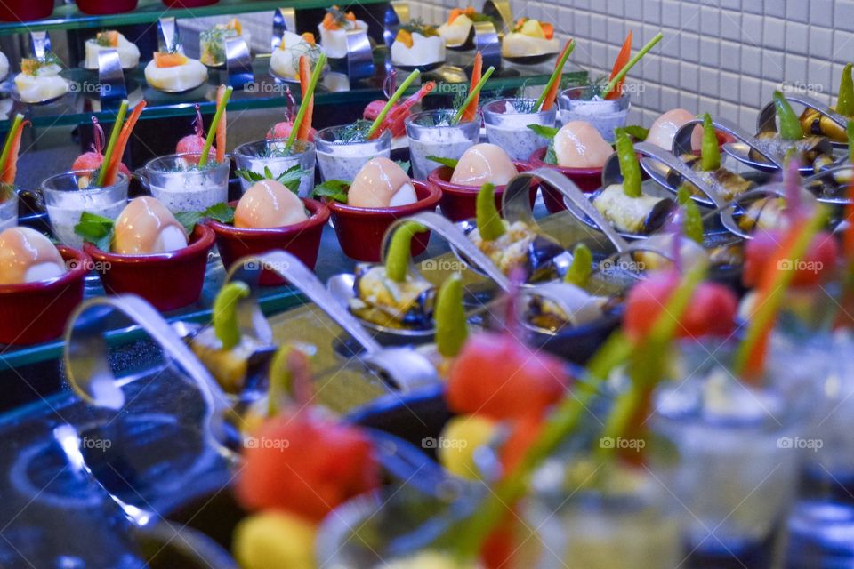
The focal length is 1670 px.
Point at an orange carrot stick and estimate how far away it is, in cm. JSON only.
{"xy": [122, 145], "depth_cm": 102.4}
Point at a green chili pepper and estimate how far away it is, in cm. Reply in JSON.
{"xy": [450, 317], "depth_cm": 72.3}
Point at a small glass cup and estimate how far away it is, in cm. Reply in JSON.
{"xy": [80, 202], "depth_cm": 98.9}
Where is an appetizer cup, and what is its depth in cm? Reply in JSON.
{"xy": [157, 272], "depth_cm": 91.3}
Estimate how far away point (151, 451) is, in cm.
72.0
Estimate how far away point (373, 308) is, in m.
0.786
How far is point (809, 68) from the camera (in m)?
1.384
